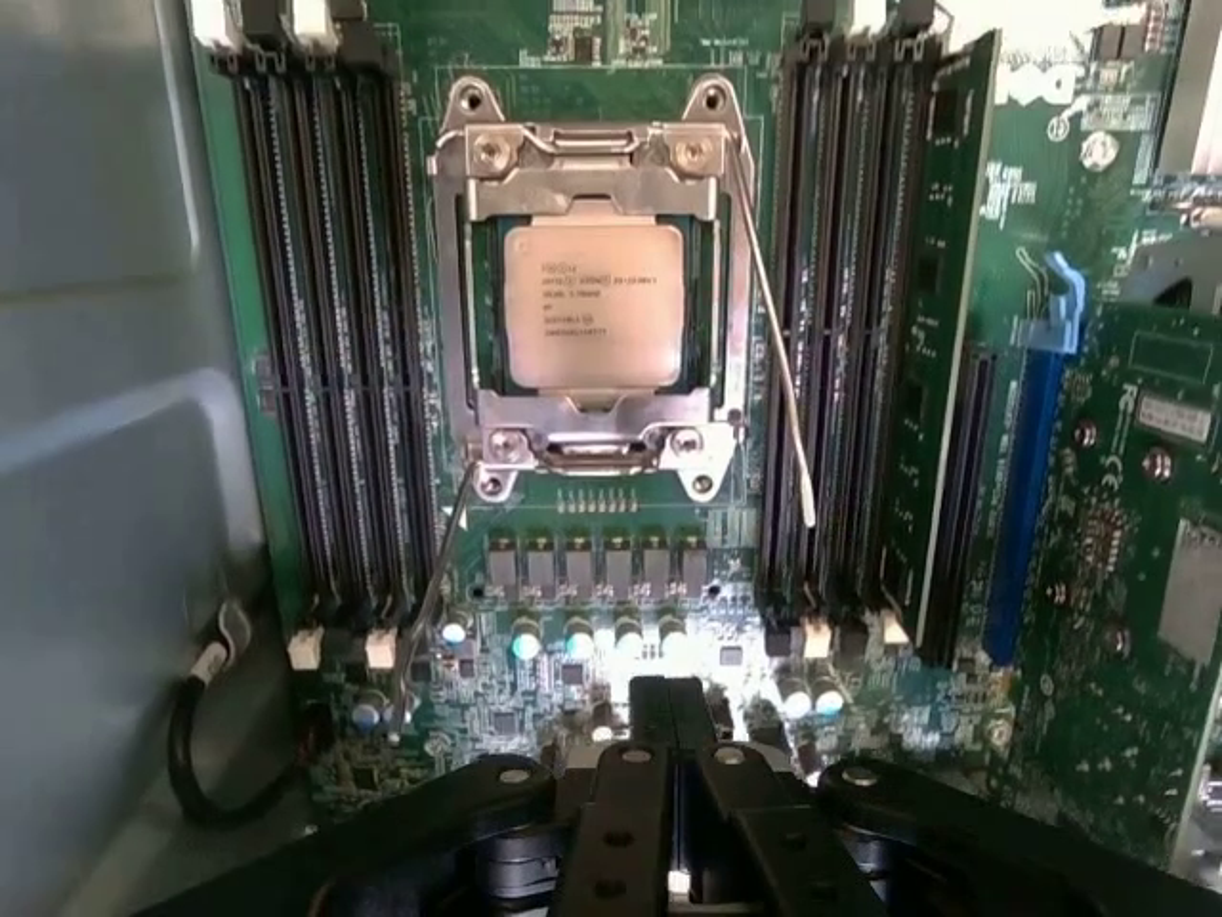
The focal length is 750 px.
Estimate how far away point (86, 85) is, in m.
0.139
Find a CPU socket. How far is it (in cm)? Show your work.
Pixel: (596, 256)
Endpoints: (592, 123), (592, 474)
Span in the image = 474 − 123 = 351 px
Actual span ≈ 8.4 cm
Depth = focal length × actual span ÷ span in the image = 750 × 8.4 ÷ 351 = 17.9 cm
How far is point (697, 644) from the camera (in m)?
0.218
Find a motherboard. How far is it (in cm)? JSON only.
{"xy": [757, 348], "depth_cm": 19.0}
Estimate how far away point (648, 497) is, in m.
0.204
